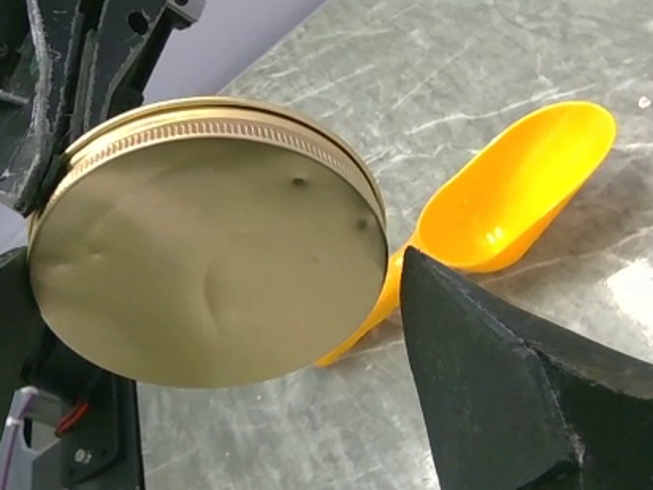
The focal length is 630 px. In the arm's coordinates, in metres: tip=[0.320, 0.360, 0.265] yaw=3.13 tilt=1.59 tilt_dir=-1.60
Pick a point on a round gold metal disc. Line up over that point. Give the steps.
Round gold metal disc: at (211, 252)
Going straight down, the gripper lands at: (216, 264)
Gap right in the picture ≈ 0.009 m
Gap up in the picture ≈ -0.007 m
Picture right, in the arm's axes = (cos(yaw), sin(yaw)) = (cos(3.13), sin(3.13)) = (-1.000, 0.012)
Picture up, in the arm's axes = (-sin(yaw), cos(yaw)) = (-0.012, -1.000)
Move = gap right × picture right + gap up × picture up = 0.009 × (-1.000, 0.012) + (-0.007) × (-0.012, -1.000) = (-0.009, 0.007) m
Target = tip + move = (0.320, 0.360) + (-0.009, 0.007) = (0.311, 0.367) m
Distance to move = √((-0.009)² + 0.007²) = 0.011 m
Lined up before moving (within 0.02 m)? 0.011 < 0.02, so yes
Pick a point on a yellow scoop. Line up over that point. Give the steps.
Yellow scoop: at (485, 218)
Going straight down, the gripper lands at: (216, 264)
Gap right in the picture ≈ 0.014 m
Gap up in the picture ≈ 0.146 m
Picture right, in the arm's axes = (cos(yaw), sin(yaw)) = (cos(3.13), sin(3.13)) = (-1.000, 0.012)
Picture up, in the arm's axes = (-sin(yaw), cos(yaw)) = (-0.012, -1.000)
Move = gap right × picture right + gap up × picture up = 0.014 × (-1.000, 0.012) + 0.146 × (-0.012, -1.000) = (-0.016, -0.146) m
Target = tip + move = (0.320, 0.360) + (-0.016, -0.146) = (0.304, 0.214) m
Distance to move = √((-0.016)² + (-0.146)²) = 0.147 m
Lined up before moving (within 0.02 m)? 0.147 ≥ 0.02, so no
